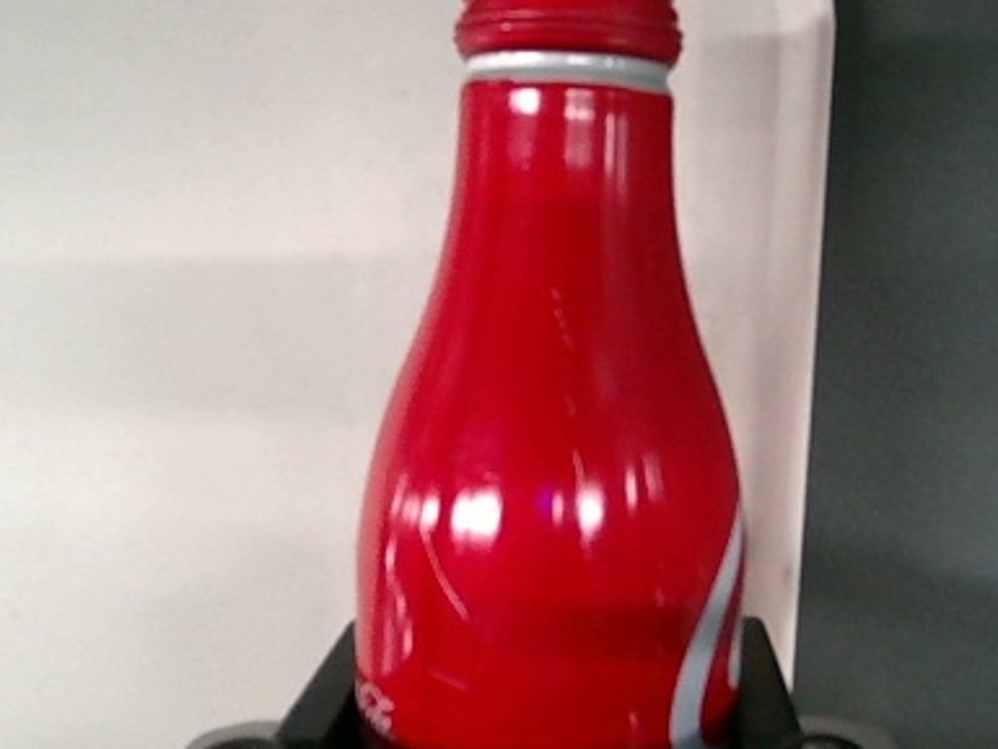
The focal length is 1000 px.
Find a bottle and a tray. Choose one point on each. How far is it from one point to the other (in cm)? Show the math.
Bottle: at (550, 545), depth: about 10.7 cm
Tray: at (112, 102), depth: about 21.5 cm
Offset in the image plane: about 12.4 cm
Depth offset = 21.5 - 10.7 = 10.8 cm
Total distance = sqrt(offset in the image plane^2 + depth offset^2) = sqrt(12.4^2 + 10.8^2) = 16.4 cm
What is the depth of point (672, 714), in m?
0.113
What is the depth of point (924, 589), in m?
0.198
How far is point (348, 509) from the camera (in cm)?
21.7
